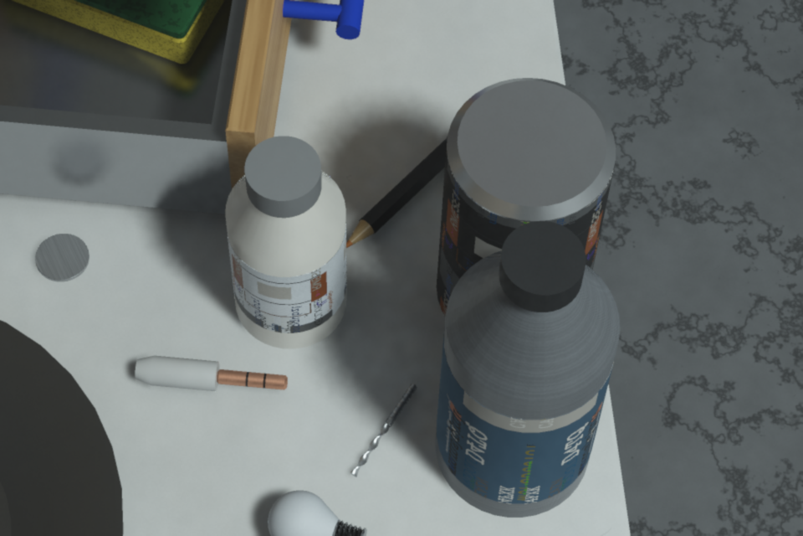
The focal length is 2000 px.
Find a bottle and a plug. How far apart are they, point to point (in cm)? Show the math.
Bottle: at (287, 245), depth ≈ 79.6 cm
Plug: at (201, 374), depth ≈ 84.6 cm
Gap across the image ≈ 6.7 cm
Depth gap = 84.6 − 79.6 = 5.0 cm
Distance = √(gap across the image² + depth gap²) = √(6.7² + 5.0²) = 8.4 cm
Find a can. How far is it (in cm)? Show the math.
Pixel: (521, 172)
Opposite edges: (442, 194), (605, 206)
Size in the image = √((605 − 442)² + (206 − 194)²) = 163 px
Actual size ≈ 6.4 cm
Depth = focal length × actual size / size in the image = 2000 × 6.4 / 163 = 78.5 cm
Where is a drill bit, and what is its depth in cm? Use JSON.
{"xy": [386, 426], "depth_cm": 84.7}
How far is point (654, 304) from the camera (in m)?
1.64
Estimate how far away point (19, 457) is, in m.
0.83
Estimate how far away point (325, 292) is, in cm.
83.5
